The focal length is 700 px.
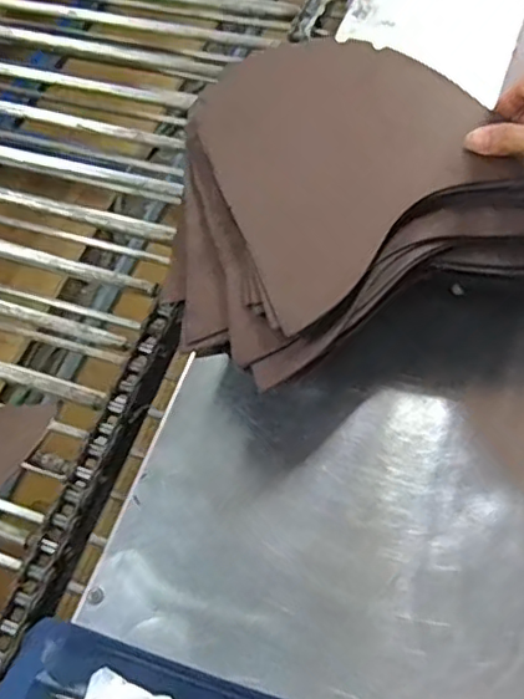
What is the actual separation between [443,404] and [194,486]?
18.8 centimetres

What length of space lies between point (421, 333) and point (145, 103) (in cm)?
37.4

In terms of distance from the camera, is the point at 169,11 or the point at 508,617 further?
the point at 169,11

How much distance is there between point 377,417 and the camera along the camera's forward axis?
50.9 cm

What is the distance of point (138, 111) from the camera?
70.6 cm

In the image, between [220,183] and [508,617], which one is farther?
[220,183]

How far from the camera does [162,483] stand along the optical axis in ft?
1.574

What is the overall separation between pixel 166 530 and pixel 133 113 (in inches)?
17.16

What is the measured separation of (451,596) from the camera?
0.440m

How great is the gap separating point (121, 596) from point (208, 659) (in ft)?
0.225

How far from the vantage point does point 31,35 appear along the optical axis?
78.9 cm

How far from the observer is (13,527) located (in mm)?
481

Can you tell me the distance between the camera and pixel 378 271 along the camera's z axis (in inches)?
18.27

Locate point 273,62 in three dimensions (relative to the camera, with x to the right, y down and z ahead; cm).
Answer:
(0.8, -23.0, 57.7)

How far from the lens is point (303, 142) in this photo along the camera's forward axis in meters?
0.524

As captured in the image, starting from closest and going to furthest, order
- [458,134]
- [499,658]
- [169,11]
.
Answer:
[499,658] < [458,134] < [169,11]

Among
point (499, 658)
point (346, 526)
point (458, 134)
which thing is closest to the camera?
point (499, 658)

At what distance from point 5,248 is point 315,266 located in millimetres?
314

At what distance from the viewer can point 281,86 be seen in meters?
0.557

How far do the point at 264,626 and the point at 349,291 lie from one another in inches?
8.48

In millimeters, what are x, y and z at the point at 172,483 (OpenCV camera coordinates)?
(-62, 93, 479)

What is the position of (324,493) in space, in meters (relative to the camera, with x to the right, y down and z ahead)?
(0.042, 0.098, 0.475)

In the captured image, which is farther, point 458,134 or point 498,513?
point 458,134
